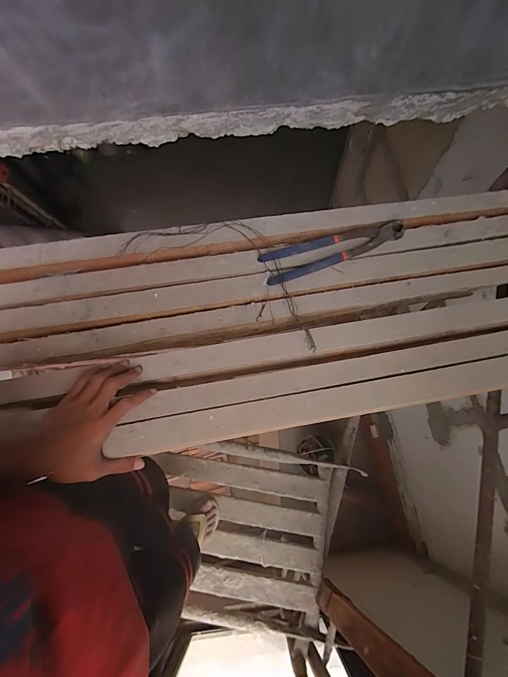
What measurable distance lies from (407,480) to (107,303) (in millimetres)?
2399

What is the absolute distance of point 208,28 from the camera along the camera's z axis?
1.670ft

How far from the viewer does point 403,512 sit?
2366mm

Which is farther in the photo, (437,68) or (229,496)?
(229,496)

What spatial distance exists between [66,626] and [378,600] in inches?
85.00

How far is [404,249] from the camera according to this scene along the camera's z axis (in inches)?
22.07

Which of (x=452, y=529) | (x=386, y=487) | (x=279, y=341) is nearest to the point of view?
(x=279, y=341)

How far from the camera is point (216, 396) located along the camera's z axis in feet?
1.540

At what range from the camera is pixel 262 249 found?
566 millimetres

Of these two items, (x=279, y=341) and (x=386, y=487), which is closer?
(x=279, y=341)

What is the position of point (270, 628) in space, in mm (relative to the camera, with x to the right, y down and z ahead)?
(48, 818, 1031)

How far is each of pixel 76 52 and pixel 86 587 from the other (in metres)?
0.678

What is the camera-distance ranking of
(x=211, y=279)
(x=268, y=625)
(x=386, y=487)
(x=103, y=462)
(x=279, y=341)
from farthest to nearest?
(x=386, y=487) → (x=268, y=625) → (x=211, y=279) → (x=279, y=341) → (x=103, y=462)

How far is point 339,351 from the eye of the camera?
502 millimetres

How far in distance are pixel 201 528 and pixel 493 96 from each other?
1.260 m

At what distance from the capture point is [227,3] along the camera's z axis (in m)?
0.485

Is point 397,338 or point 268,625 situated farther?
point 268,625

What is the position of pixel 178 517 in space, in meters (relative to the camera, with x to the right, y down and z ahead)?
(-0.235, 0.556, 1.131)

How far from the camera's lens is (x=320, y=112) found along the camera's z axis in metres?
0.644

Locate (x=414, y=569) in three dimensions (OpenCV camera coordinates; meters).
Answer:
(0.893, 1.283, 2.031)

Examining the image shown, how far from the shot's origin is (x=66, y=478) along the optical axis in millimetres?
405

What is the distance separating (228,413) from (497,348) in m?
0.371

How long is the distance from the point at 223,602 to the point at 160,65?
1301 millimetres
